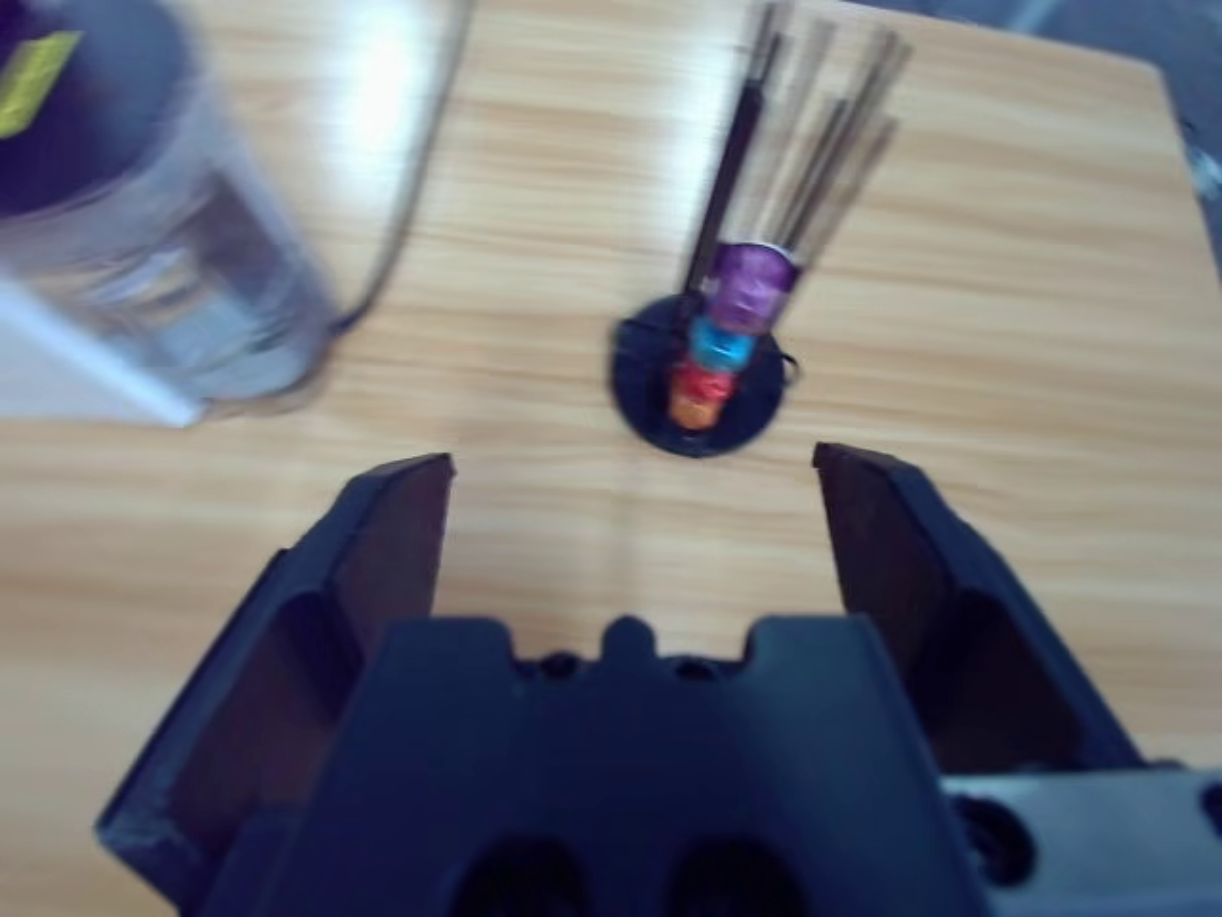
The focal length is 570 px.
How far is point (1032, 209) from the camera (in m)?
0.41
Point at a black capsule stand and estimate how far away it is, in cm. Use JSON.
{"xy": [652, 339], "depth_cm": 34.5}
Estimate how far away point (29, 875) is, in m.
0.25
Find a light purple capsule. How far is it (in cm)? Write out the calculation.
Pixel: (757, 276)
Opposite edges: (716, 282), (785, 294)
Size in pixels = √((785 − 716)² + (294 − 282)²) = 70 px
Physical size ≈ 2.8 cm
Distance from the camera = focal length × physical size / size in pixels = 570 × 2.8 / 70 = 22.8 cm
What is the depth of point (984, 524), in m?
0.34
